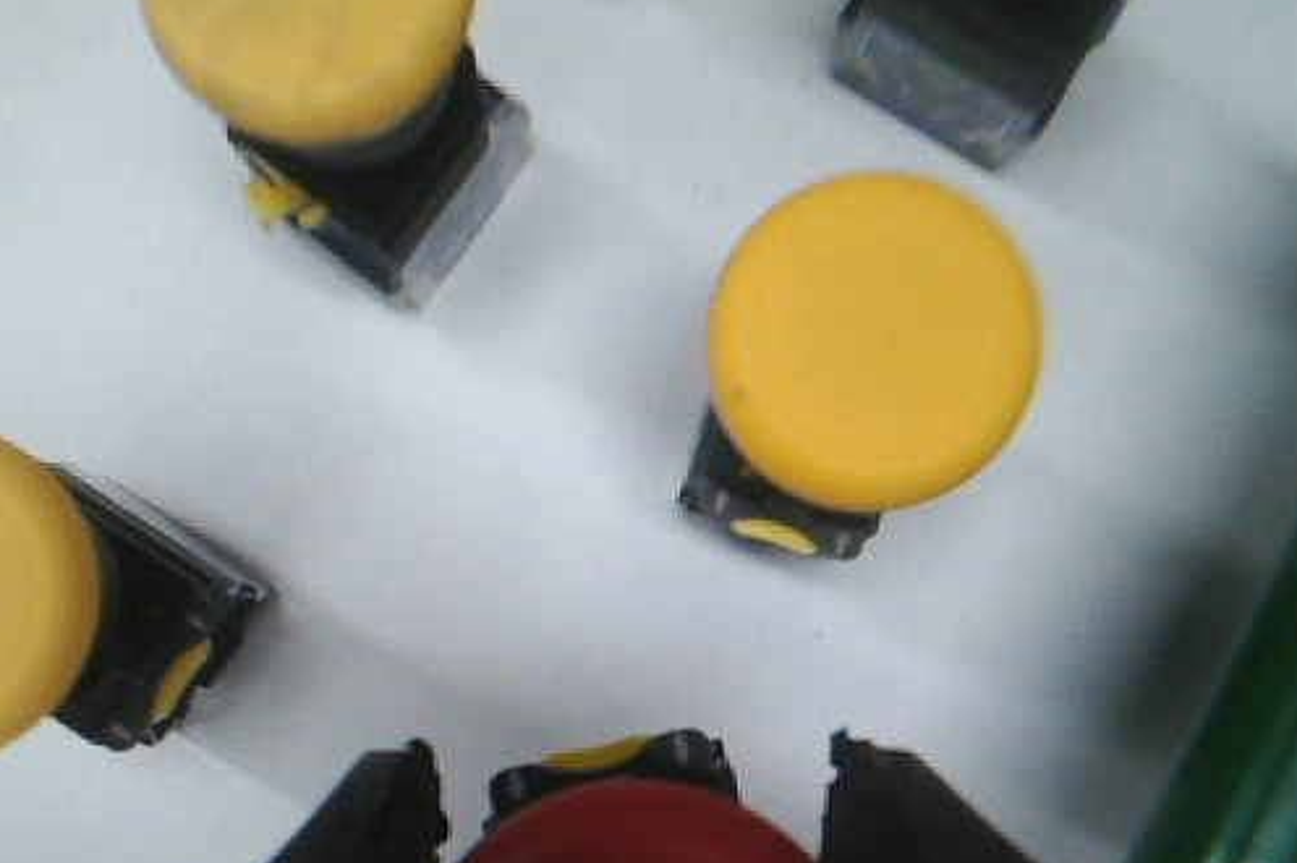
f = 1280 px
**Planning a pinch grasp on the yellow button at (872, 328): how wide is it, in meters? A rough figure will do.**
~0.04 meters

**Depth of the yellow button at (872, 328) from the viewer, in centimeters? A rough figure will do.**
~15 centimeters

